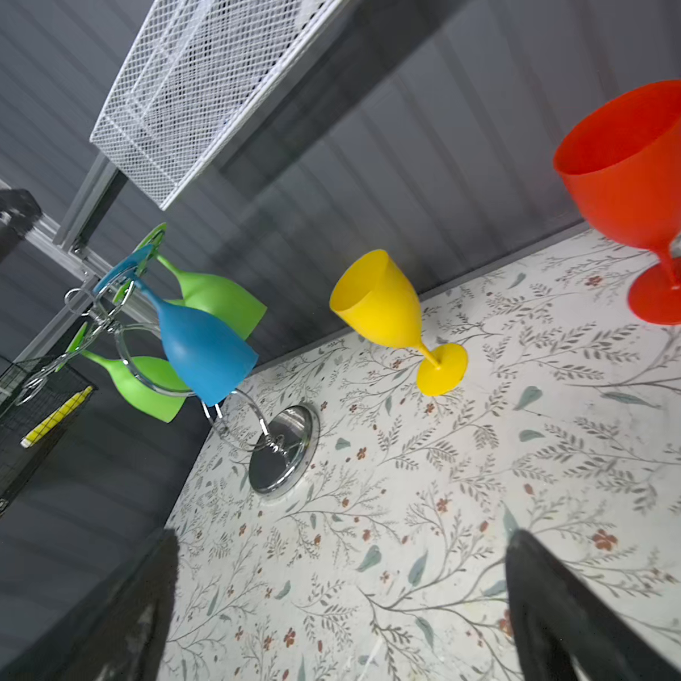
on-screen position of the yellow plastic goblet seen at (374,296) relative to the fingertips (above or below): above
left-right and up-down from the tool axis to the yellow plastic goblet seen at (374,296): 3.7 cm to the right, 5.6 cm down
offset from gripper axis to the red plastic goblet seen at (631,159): 18.9 cm to the right, 7.0 cm up
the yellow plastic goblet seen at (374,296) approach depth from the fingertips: 29.7 cm
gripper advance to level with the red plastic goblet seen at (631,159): 20.0 cm
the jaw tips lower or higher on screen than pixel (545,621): higher
